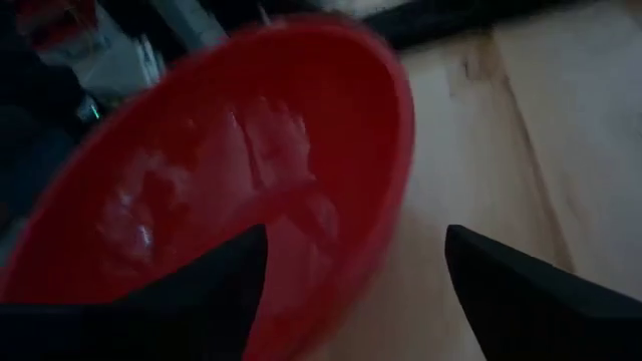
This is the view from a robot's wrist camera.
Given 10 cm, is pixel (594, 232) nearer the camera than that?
No.
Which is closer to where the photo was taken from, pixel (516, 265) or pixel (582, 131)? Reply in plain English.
Pixel (516, 265) sits closer.
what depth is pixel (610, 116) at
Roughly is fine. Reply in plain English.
Approximately 21 cm.
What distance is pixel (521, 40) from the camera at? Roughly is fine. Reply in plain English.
I'd estimate 28 cm.
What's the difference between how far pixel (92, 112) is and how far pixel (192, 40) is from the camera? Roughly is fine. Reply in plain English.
Around 12 cm, I think.
